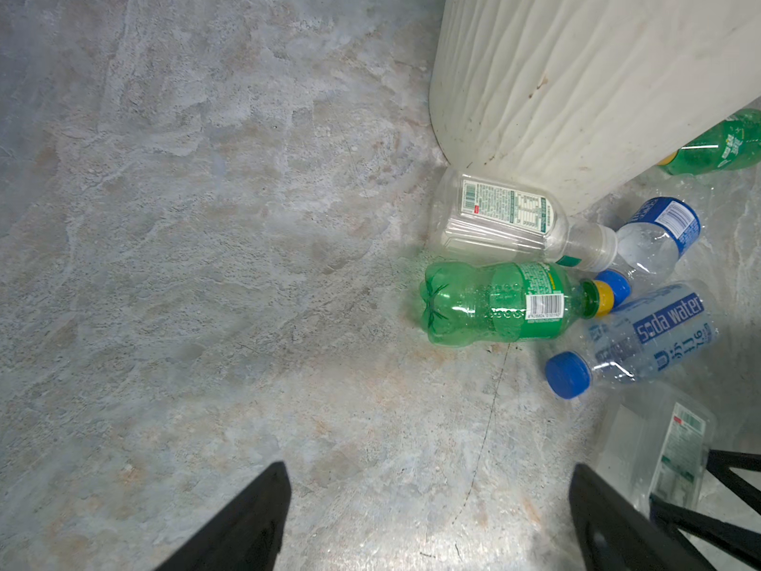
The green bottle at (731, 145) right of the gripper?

Yes

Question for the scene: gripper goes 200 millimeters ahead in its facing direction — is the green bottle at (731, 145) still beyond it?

Yes

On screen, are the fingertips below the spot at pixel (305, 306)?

Yes

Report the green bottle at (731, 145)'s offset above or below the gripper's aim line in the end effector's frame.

Up: 67 millimeters

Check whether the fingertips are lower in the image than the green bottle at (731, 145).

Yes

